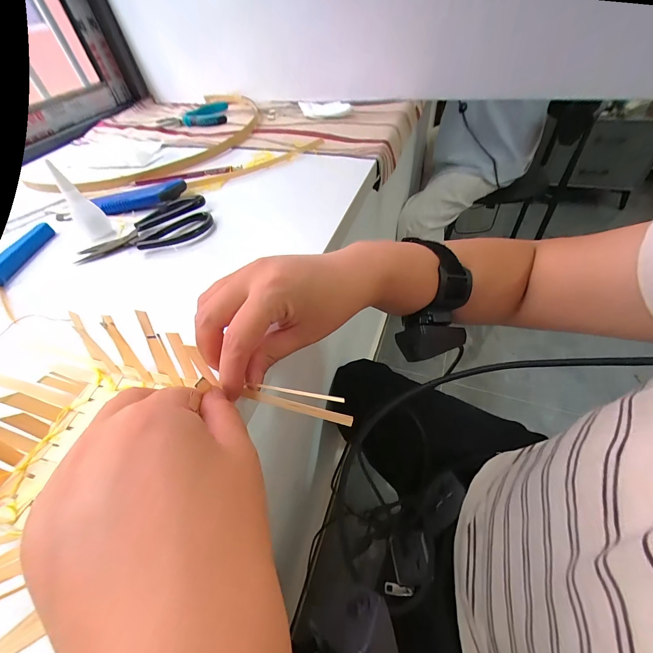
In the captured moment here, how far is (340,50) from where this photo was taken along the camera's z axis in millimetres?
521

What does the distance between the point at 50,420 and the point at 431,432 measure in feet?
1.618

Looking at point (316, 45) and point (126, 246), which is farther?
point (316, 45)

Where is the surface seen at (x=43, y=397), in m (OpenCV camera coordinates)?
(-0.197, 0.049, 0.213)

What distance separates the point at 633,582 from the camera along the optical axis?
0.167 m

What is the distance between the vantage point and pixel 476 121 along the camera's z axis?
0.870 m

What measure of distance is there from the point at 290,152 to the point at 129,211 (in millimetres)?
247

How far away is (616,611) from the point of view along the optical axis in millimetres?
170

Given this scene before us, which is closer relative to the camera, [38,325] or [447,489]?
[38,325]

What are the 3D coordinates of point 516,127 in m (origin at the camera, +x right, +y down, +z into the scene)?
(0.627, -0.659, 1.010)

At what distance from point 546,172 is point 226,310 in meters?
1.578

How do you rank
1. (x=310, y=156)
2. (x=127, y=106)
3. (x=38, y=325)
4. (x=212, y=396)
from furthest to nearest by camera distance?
(x=127, y=106)
(x=310, y=156)
(x=38, y=325)
(x=212, y=396)

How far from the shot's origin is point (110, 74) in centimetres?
66.2

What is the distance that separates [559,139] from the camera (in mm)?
1128

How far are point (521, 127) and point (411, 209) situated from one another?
428 mm

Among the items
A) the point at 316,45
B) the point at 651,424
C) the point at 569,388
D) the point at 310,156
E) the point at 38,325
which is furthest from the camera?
the point at 569,388

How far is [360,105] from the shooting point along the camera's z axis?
59.5cm

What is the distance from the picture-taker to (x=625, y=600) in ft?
0.548

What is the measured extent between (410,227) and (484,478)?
95.8 centimetres

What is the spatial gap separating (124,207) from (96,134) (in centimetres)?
38.0

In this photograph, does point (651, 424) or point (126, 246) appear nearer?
point (651, 424)

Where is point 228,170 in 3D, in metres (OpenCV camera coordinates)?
(-0.143, -0.227, 0.446)

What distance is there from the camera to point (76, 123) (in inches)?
24.76
